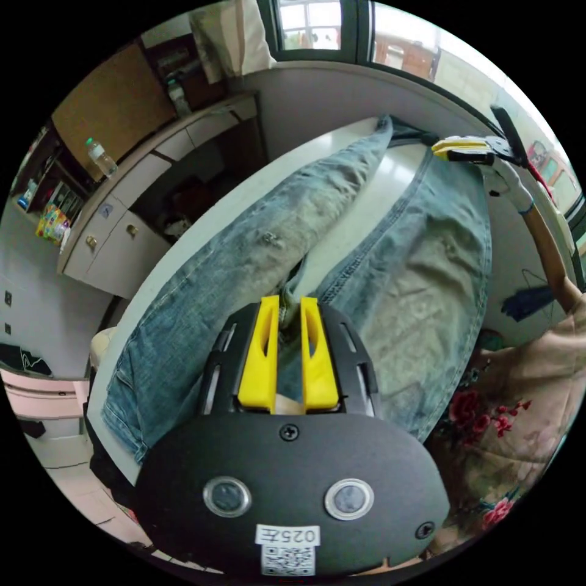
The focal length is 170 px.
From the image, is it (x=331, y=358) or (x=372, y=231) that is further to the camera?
(x=372, y=231)

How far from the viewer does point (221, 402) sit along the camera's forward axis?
0.186ft

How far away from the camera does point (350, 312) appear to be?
177 millimetres

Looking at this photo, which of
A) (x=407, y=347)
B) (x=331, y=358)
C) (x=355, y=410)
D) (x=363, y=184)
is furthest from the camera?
(x=363, y=184)

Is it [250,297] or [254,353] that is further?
[250,297]

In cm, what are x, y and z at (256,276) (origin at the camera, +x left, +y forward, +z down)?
(4.5, 17.8, -2.4)

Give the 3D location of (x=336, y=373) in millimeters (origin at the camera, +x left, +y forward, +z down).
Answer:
(-17, 71, 33)

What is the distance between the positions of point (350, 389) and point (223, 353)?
6.1cm

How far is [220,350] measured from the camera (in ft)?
0.257

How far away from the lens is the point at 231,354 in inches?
3.00

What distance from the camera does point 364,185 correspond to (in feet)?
0.785

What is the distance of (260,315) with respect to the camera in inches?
4.00

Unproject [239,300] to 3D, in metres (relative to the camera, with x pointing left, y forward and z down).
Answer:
(0.062, 0.175, 0.002)

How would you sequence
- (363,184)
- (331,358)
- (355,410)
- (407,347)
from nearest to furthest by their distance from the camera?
(355,410) < (331,358) < (407,347) < (363,184)

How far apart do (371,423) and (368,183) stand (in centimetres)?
32.9

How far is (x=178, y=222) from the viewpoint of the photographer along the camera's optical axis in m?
0.946

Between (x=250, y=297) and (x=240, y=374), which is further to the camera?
(x=250, y=297)

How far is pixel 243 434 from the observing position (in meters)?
0.043

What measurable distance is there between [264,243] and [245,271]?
0.039 metres

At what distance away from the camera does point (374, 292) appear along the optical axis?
18.2 centimetres

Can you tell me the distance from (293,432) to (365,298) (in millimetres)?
161

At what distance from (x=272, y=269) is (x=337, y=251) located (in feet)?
0.270

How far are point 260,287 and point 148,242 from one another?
953 mm
